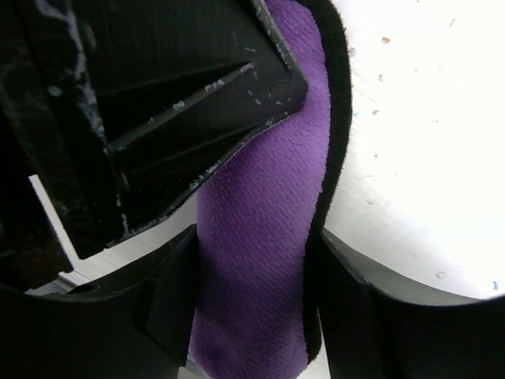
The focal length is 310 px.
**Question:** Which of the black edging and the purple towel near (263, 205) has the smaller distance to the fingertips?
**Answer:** Considering the black edging and the purple towel, the one nearest the gripper tips turns out to be the purple towel.

